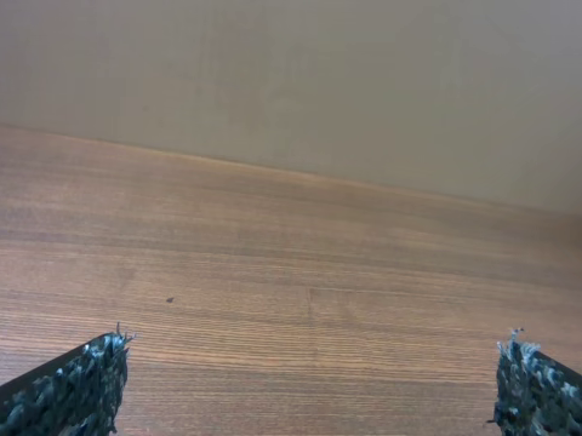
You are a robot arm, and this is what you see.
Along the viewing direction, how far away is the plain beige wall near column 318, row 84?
Approx. 57.0 centimeters.
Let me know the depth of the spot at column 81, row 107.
Approx. 57.5 centimeters.
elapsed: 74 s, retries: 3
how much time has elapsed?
74 s
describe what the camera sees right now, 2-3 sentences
A wood-grain surface fills most of the view, with a plain, pale backdrop behind it. There's a small dark mark on the surface left of centre, and no objects are sitting on it. Two dark, textured gripper tips show at the bottom left and bottom right corners.
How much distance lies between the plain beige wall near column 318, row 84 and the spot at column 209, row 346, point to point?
Approx. 40.7 centimeters.
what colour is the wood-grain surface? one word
Brown
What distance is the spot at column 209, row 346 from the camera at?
Approx. 30.9 centimeters.
